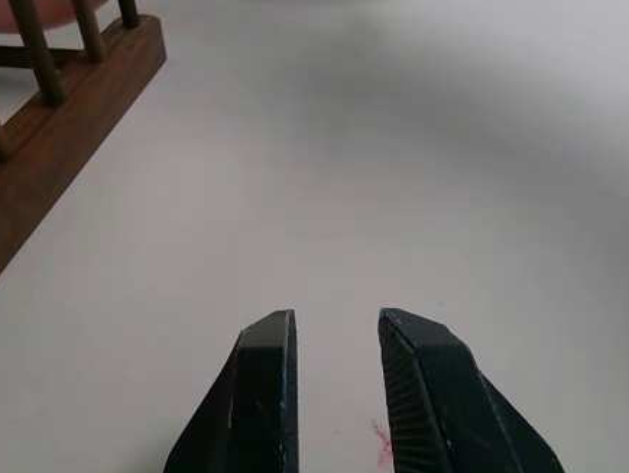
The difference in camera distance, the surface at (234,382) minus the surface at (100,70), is -160 millimetres.
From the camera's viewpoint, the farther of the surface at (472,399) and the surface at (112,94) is the surface at (112,94).
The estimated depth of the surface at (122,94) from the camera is 241 millimetres.
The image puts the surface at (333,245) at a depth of 179 millimetres.
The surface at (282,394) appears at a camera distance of 70 millimetres.
